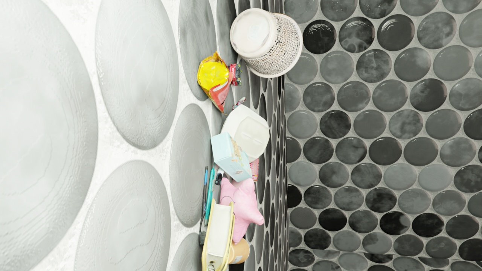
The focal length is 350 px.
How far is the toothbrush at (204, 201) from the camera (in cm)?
83.2
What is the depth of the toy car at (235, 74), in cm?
105.1
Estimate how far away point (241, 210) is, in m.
0.875
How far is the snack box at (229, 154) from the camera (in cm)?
94.1
